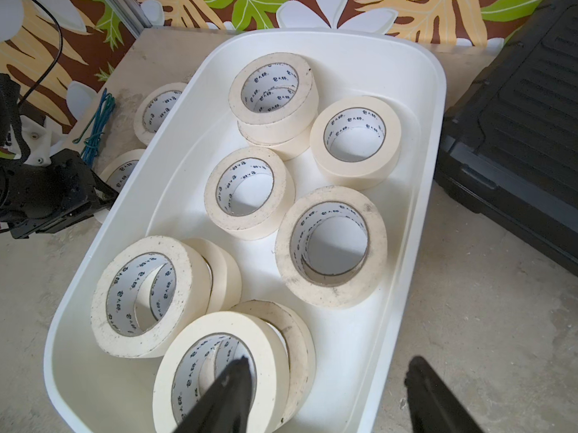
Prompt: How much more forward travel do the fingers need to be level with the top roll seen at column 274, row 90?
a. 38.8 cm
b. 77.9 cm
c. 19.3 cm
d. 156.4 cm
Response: a

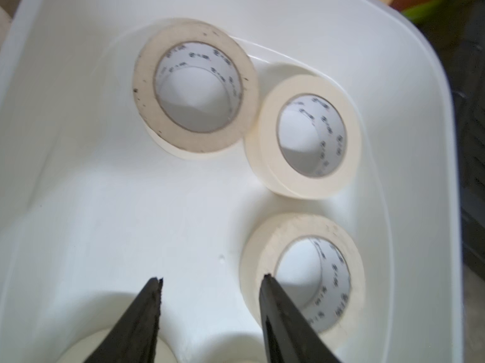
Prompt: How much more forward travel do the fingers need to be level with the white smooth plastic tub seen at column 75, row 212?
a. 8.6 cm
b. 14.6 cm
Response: a

